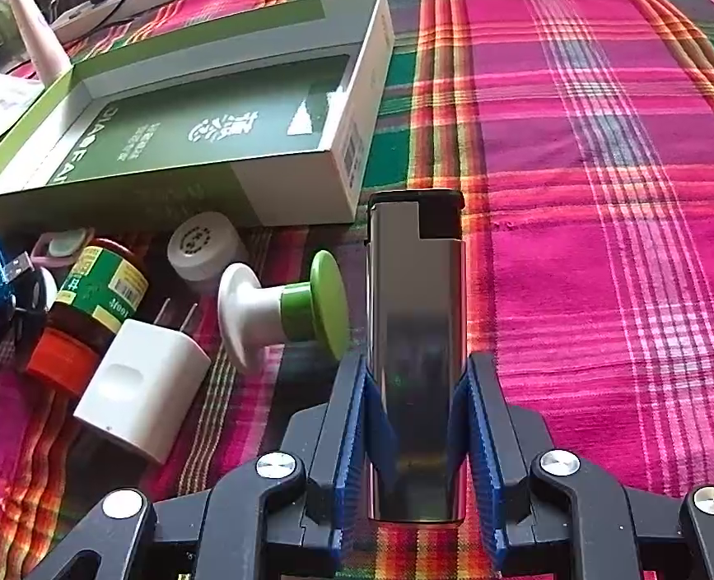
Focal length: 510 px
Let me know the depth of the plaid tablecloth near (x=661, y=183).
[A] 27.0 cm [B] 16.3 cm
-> [B]
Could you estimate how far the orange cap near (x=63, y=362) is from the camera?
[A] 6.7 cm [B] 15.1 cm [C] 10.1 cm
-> [B]
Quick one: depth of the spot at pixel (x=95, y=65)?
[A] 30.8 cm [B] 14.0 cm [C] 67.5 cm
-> [A]
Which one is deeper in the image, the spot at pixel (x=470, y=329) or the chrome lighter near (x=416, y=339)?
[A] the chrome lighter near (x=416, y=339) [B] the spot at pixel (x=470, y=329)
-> [B]
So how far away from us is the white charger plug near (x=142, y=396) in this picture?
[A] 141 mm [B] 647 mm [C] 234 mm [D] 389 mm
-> [A]
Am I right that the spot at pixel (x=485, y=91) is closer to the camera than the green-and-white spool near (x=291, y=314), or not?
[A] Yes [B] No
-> [B]
